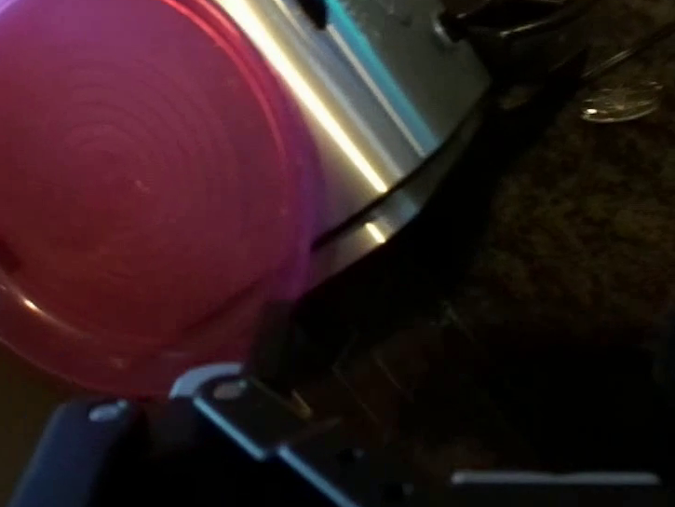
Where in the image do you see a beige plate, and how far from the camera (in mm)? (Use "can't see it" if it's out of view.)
can't see it

Point to the plate, then give the depth in mm. (Use "can't see it" if it's out of view.)
<107, 163>, 255 millimeters

How far away does the point at <404, 365> sit from the point where this was shot in mm?
563 millimeters or so.

